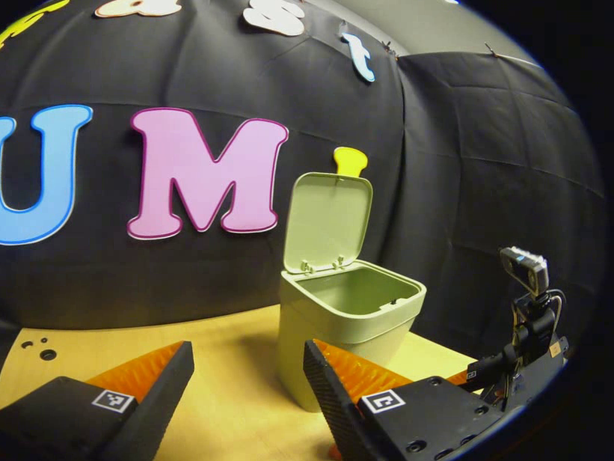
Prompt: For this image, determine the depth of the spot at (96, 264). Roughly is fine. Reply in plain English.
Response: Approximately 331 millimetres.

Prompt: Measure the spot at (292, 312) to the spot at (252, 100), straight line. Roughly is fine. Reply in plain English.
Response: ~482 millimetres

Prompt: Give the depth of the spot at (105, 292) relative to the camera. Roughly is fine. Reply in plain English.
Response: Approximately 362 millimetres.

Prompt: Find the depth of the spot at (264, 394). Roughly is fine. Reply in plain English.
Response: I'd estimate 364 millimetres.

